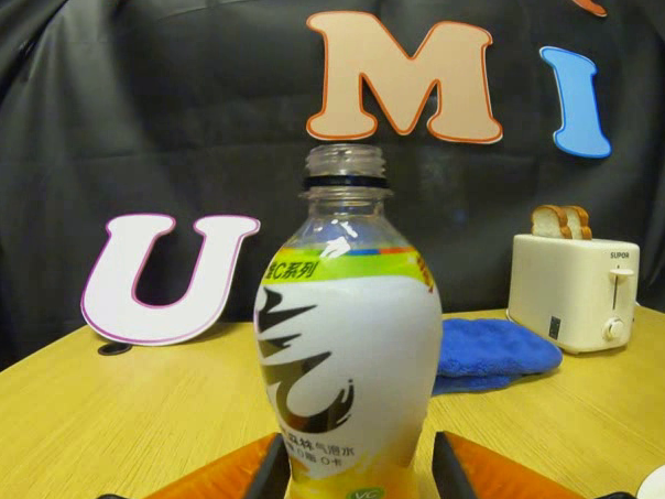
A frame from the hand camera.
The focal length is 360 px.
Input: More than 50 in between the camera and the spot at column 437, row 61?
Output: no
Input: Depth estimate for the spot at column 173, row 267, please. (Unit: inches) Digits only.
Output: 22.4
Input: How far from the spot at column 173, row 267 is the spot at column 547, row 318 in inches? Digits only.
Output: 23.5
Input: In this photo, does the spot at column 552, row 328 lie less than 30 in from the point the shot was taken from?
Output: yes
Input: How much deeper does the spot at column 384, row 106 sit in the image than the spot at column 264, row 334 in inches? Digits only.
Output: 17.8
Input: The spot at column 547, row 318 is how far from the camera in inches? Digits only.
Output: 15.9
